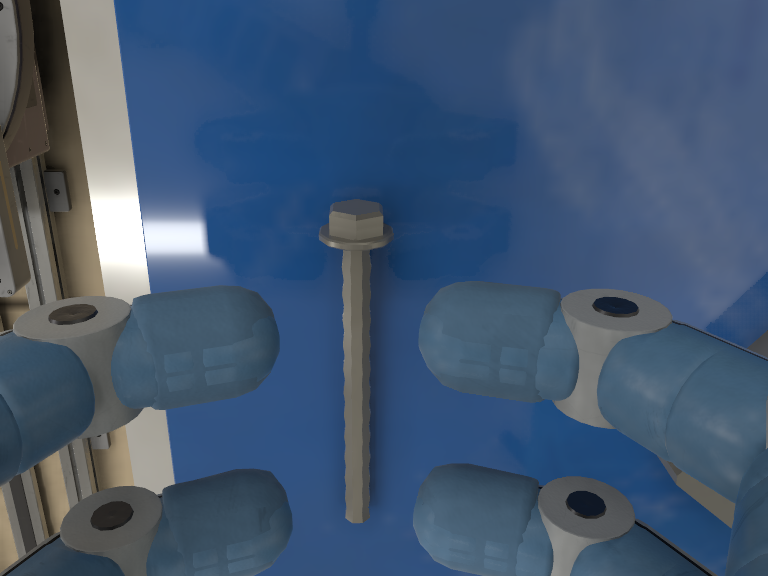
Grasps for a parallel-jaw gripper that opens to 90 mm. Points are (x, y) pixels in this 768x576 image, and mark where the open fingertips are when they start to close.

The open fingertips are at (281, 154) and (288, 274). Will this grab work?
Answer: No

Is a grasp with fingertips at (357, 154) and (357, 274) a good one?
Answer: Yes

